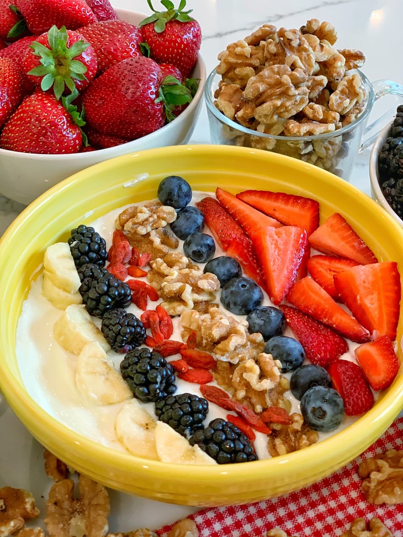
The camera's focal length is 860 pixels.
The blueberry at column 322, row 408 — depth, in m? 0.320 m
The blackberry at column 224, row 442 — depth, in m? 0.310 m
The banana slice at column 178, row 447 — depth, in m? 0.311 m
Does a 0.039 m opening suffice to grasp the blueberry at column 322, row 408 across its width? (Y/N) Y
